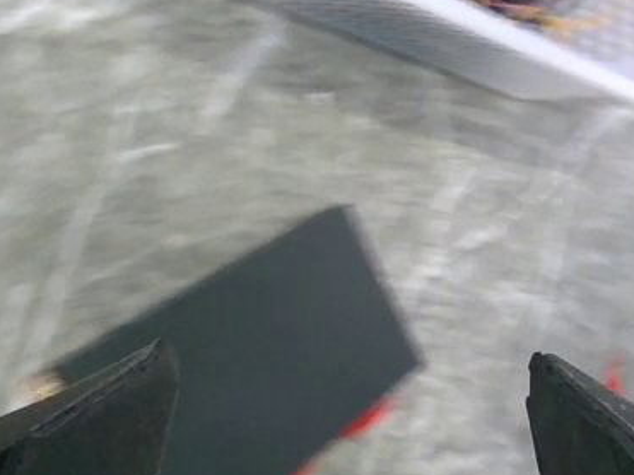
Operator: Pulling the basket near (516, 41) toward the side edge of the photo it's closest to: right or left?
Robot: Right
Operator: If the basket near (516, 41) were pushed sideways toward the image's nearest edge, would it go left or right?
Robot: Right
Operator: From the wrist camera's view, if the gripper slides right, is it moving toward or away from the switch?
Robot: Away from
